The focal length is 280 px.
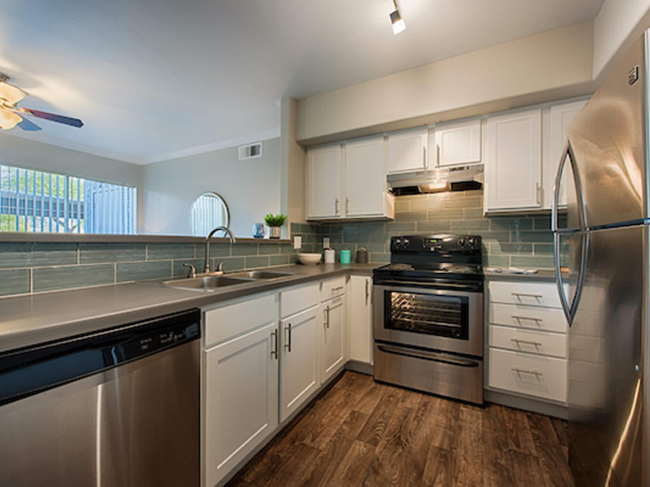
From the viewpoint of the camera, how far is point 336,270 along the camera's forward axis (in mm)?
2250

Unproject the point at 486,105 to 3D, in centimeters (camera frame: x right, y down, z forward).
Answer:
(122, -105, 221)

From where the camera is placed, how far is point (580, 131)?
120 centimetres

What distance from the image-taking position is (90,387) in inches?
31.1

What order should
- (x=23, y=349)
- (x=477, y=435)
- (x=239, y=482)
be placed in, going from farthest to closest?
(x=477, y=435) > (x=239, y=482) > (x=23, y=349)

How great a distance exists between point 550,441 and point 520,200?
1.59m

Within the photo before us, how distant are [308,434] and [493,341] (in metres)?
1.40

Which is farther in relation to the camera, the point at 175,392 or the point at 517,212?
the point at 517,212

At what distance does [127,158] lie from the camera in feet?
17.5

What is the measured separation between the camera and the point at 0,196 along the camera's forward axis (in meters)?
3.84

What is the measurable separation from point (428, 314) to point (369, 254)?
40.7 inches

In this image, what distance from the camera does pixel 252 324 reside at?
1.40 m

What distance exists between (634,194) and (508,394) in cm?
177

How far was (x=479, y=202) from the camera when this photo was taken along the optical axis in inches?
103

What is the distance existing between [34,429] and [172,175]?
5272 mm

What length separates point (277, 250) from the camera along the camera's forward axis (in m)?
2.57

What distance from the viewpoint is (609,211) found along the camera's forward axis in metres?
0.95

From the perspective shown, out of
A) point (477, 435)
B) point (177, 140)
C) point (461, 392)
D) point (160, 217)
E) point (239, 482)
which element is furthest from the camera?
point (160, 217)

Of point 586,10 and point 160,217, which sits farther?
point 160,217

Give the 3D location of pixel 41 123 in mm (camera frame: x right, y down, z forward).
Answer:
(-3907, -1655, 3782)

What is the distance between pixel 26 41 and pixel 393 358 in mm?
3770

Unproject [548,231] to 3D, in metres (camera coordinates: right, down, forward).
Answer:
(1.82, -0.10, 2.39)
